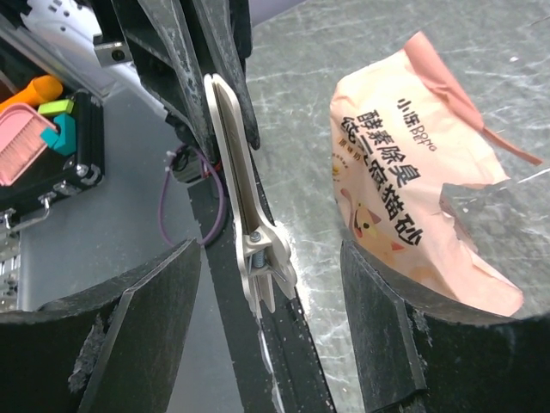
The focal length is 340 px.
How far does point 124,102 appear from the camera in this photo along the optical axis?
726mm

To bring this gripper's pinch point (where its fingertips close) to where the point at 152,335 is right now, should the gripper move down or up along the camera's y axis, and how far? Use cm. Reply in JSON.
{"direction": "down", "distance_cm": 1.9}

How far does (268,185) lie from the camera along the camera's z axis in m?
0.555

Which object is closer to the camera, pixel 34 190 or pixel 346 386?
pixel 346 386

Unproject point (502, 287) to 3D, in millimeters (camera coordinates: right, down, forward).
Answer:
(179, 67, 271)

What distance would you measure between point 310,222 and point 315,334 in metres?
0.158

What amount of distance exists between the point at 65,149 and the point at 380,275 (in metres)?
0.676

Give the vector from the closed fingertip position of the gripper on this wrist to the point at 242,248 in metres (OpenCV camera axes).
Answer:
(-0.010, -0.001, -0.013)

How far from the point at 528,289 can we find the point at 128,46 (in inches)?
18.72

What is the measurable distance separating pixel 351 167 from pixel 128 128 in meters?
0.521

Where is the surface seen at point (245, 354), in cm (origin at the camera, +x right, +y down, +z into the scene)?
(-5.0, 20.6, 46.5)

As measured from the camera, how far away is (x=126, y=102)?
723 millimetres

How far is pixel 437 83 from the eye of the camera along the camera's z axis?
318mm

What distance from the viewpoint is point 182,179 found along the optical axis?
1.974ft

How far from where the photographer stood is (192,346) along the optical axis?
49.2cm

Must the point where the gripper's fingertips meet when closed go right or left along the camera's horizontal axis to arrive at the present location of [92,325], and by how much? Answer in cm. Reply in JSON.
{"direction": "left", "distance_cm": 3.2}

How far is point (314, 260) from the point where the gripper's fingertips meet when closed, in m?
0.349

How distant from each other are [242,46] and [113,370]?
0.513ft

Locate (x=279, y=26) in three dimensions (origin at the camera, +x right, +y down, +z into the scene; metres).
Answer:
(-0.003, -0.360, 0.679)

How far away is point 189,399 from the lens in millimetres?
466

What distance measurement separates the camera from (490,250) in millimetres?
428

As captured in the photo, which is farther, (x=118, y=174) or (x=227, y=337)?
(x=118, y=174)

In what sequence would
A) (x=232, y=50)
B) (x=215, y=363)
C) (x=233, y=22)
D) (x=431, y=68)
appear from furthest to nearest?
(x=215, y=363) > (x=431, y=68) > (x=233, y=22) > (x=232, y=50)

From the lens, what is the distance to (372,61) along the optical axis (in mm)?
583

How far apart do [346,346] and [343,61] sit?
0.470 meters

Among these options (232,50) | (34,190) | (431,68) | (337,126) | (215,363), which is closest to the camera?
(232,50)

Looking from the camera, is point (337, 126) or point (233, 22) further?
point (337, 126)
